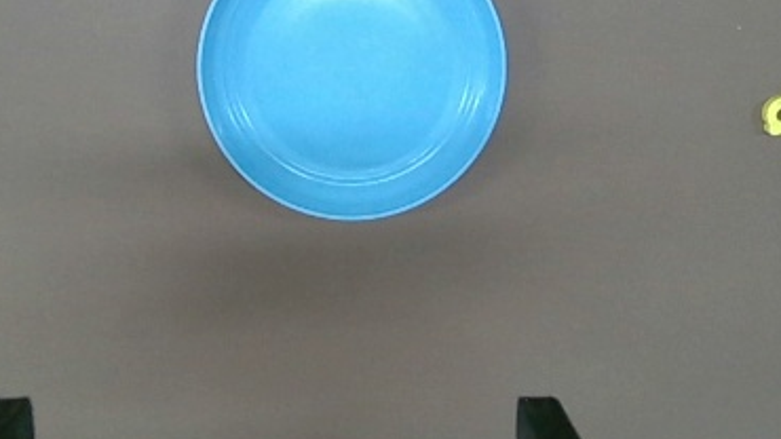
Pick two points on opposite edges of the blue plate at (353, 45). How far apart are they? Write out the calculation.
Actual size: about 19.5 cm
Edges: (199, 66), (505, 66)
Size in the image = 505 - 199 = 306 px
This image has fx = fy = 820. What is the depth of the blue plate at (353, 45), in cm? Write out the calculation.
Distance from the camera = focal length * actual size / size in the image = 820 * 19.5 / 306 = 52.3 cm
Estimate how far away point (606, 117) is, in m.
0.553
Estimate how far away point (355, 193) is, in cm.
54.7
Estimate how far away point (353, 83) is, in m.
0.543
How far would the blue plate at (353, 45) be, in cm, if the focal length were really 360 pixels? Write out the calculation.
Distance from the camera = focal length * actual size / size in the image = 360 * 19.5 / 306 = 22.9 cm
